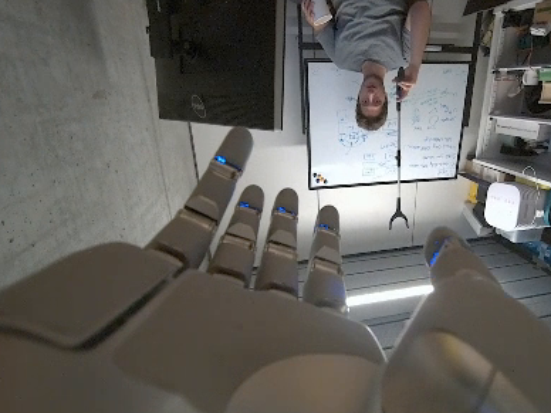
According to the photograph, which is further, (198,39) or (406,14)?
(406,14)

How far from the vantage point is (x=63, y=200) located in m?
0.867

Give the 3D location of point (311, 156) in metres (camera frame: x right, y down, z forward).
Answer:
(0.260, -0.312, 2.153)

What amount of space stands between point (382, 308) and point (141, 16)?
6.263 ft

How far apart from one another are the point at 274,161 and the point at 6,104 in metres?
1.810

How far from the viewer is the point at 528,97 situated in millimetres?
1916

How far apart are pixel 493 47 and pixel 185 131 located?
7.306ft

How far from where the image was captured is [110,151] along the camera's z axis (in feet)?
3.736

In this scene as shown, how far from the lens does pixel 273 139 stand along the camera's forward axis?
2.415 metres

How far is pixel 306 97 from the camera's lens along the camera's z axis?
204.0 centimetres

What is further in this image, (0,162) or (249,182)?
(249,182)

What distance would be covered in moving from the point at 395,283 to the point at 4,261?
211.0 cm

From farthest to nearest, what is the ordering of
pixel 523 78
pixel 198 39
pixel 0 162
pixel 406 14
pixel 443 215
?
pixel 443 215
pixel 523 78
pixel 406 14
pixel 198 39
pixel 0 162

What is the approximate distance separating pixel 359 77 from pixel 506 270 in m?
1.822

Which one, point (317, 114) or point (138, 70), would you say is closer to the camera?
point (138, 70)

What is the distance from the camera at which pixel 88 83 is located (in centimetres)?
106.1

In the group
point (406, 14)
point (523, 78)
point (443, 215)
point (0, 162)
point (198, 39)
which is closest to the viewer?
point (0, 162)

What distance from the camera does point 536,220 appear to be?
179.1 cm

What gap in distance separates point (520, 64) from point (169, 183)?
2314mm

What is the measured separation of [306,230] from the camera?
2589 mm

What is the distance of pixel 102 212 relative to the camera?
1.052 m

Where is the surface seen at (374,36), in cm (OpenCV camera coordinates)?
(49.7, -78.5, 153.3)

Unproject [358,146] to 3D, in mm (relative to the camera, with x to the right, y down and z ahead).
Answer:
(588, -386, 2143)
